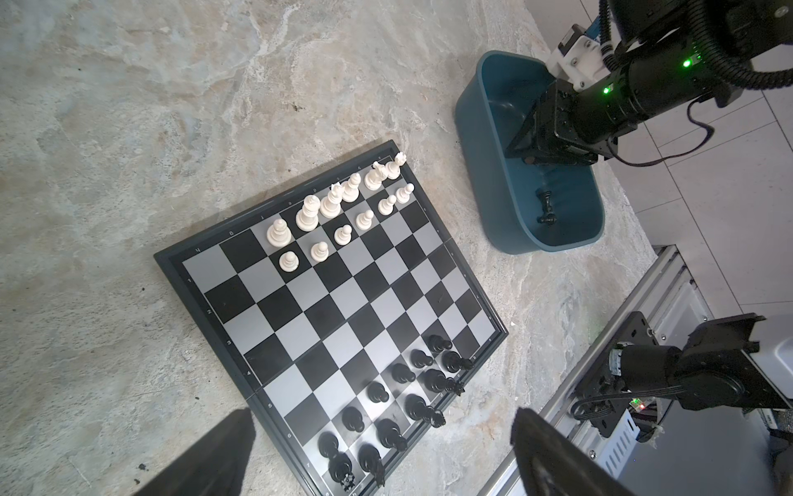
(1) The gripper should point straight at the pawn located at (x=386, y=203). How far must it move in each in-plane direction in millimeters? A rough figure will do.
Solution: Right by 7 mm; up by 10 mm.
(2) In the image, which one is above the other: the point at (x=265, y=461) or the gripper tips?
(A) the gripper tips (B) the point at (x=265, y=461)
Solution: A
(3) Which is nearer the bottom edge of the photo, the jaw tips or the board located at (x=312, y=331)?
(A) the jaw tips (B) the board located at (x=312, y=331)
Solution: A
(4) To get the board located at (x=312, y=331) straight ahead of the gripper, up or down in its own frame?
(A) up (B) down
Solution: B
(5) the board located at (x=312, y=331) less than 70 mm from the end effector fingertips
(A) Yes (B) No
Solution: B
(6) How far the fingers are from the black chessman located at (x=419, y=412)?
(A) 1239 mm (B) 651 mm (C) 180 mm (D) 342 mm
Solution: C
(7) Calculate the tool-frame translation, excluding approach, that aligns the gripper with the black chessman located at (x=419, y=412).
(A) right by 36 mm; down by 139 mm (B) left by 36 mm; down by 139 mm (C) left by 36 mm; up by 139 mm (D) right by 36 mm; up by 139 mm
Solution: A
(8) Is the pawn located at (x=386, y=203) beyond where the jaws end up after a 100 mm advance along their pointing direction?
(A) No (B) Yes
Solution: B
